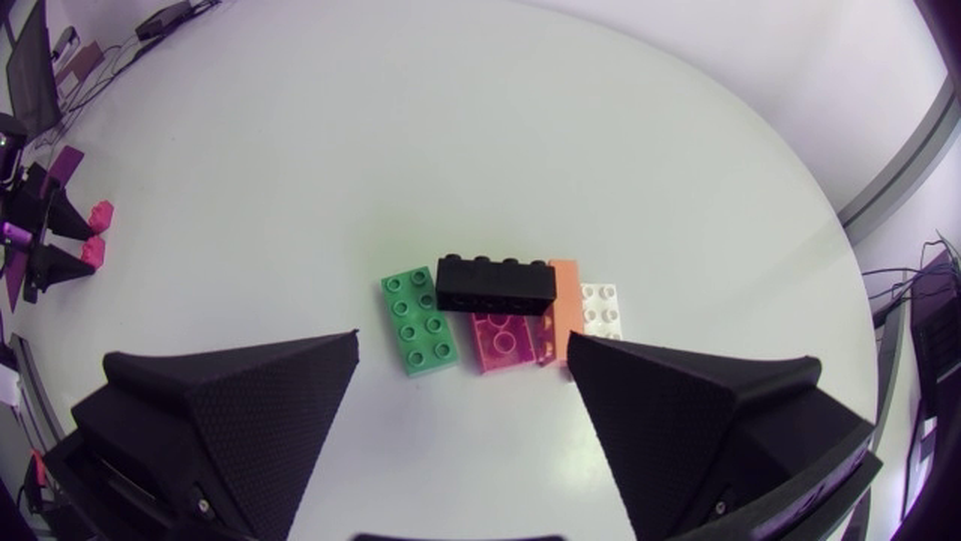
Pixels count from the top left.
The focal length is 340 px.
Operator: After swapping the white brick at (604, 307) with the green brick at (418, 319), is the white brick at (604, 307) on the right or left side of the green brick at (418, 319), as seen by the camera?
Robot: Left
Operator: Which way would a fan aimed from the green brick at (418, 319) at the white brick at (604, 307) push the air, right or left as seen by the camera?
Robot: Right
